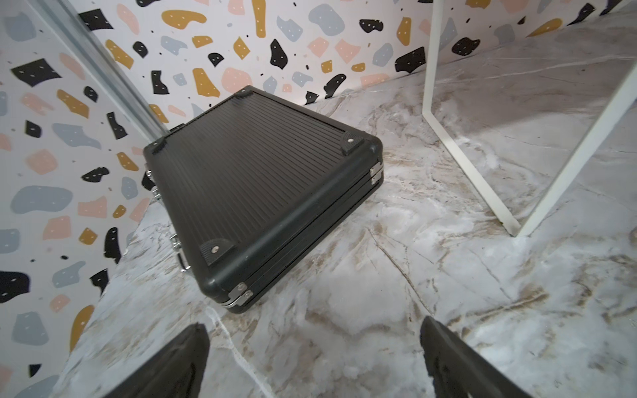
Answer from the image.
fingertip distance (the black case at pixel (258, 189)) (m) = 0.14
